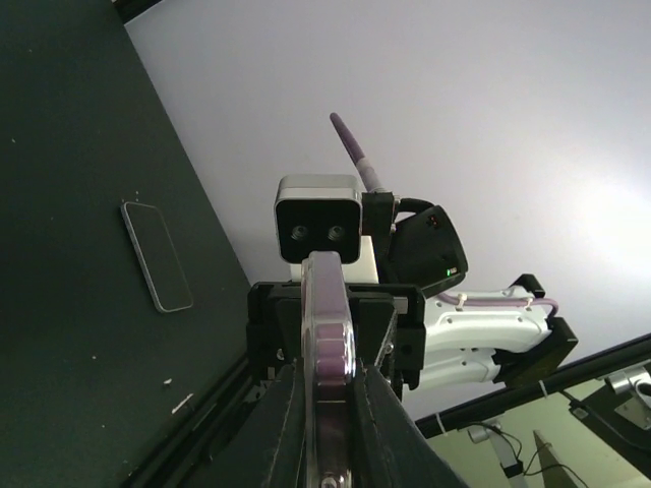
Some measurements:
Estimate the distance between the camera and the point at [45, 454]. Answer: 28.5cm.
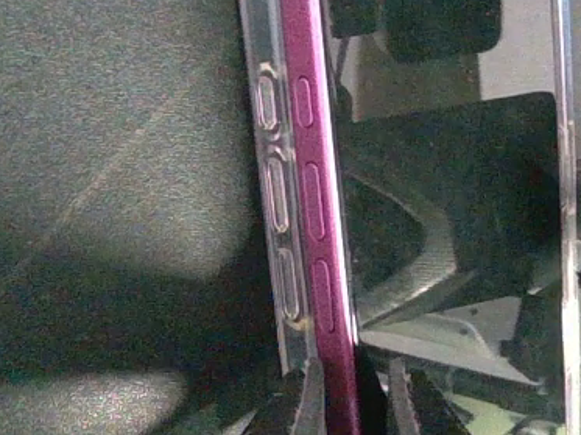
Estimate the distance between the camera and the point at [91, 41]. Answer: 8.3cm.
